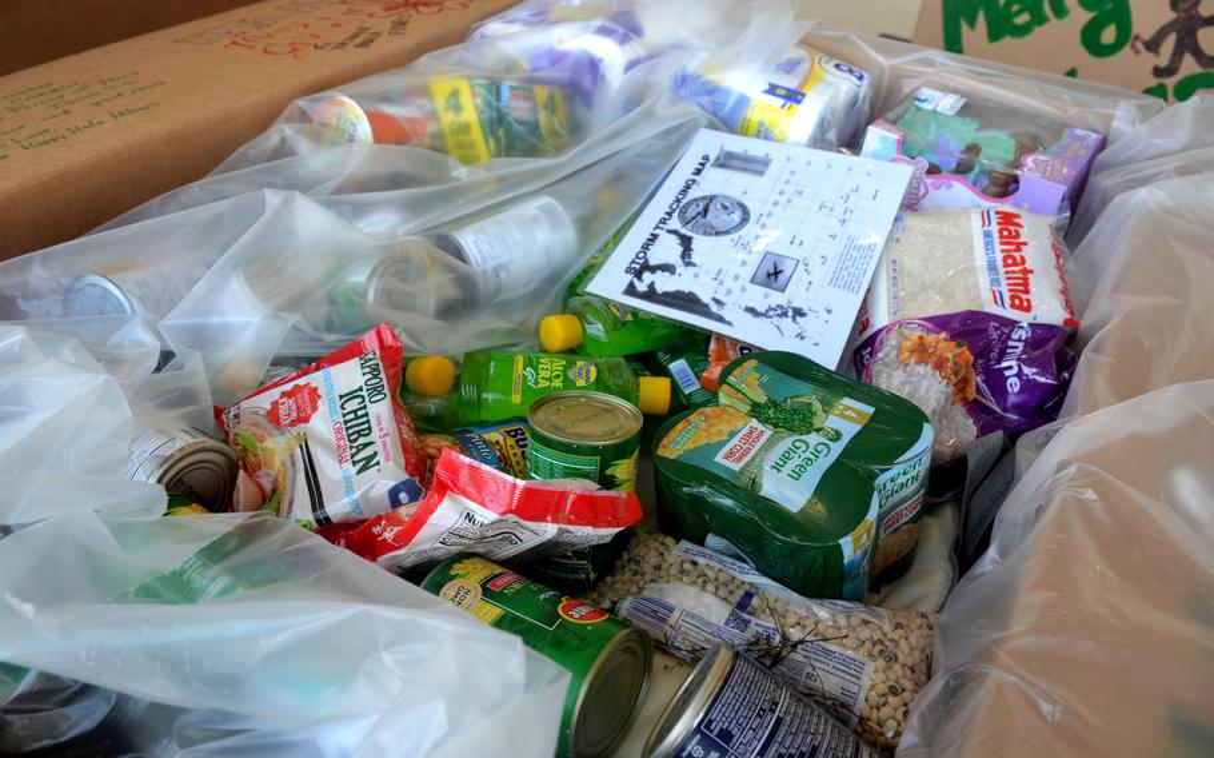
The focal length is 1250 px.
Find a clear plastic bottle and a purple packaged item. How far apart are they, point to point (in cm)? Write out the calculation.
Clear plastic bottle: at (547, 376), depth ≈ 85.9 cm
Purple packaged item: at (970, 323), depth ≈ 85.6 cm
Difference in the image plane ≈ 29.3 cm
Depth difference = 85.9 - 85.6 = 0.3 cm
Total distance = √(difference in the image plane² + depth difference²) = √(29.3² + 0.3²) = 29.3 cm
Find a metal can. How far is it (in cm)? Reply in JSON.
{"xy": [583, 457], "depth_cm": 72.3}
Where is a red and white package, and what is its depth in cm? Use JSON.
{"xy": [490, 518], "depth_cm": 68.5}
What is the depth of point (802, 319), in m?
0.908
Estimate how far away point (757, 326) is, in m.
0.909
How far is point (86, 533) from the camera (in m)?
0.629
